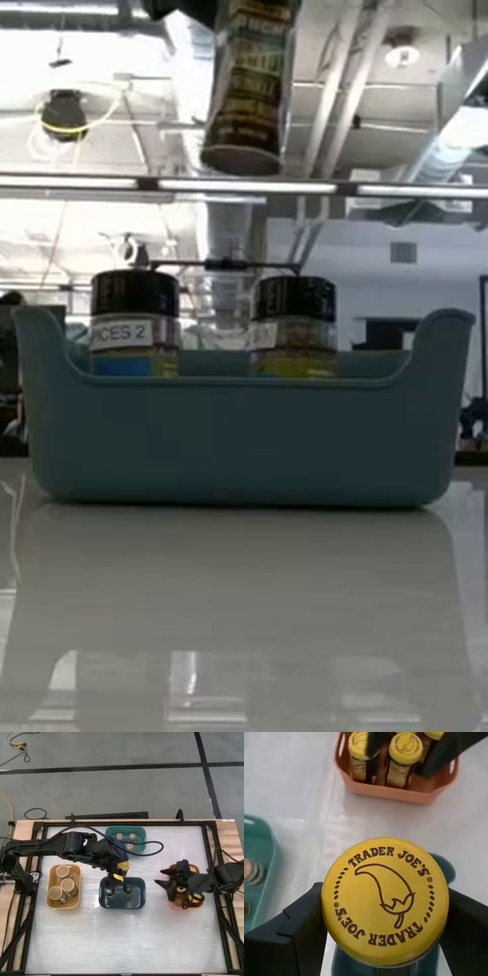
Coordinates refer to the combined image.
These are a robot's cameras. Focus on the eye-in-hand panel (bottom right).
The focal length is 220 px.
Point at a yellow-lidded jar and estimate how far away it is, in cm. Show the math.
Pixel: (385, 901)
Opposite edges: (322, 903), (449, 903)
Size in the image = 449 - 322 = 127 px
True size: about 4.7 cm
Distance from the camera = focal length * true size / size in the image = 220 * 4.7 / 127 = 8.1 cm
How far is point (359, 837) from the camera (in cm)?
40.8
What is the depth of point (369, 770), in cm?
37.5
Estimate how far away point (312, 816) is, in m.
0.42
